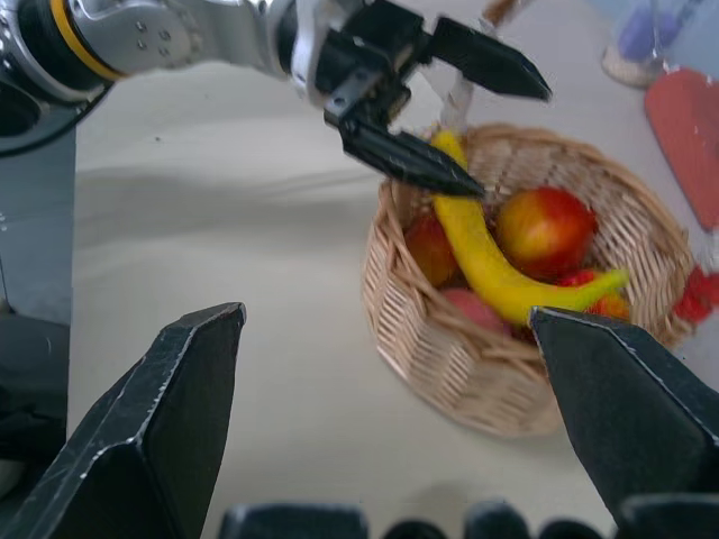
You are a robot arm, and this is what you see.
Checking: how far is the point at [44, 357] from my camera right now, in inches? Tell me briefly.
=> Looking through the camera, the point at [44, 357] is about 16.8 inches away.
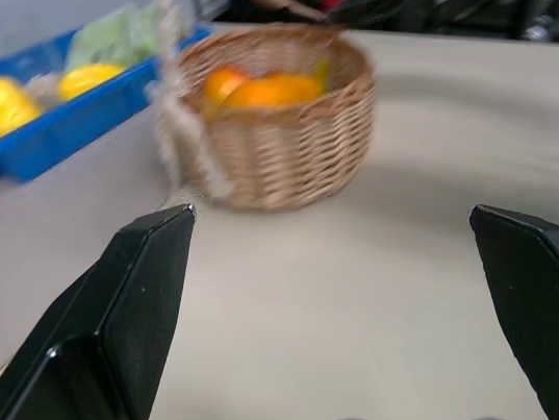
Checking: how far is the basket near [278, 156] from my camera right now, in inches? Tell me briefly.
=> Looking through the camera, the basket near [278, 156] is about 13.2 inches away.
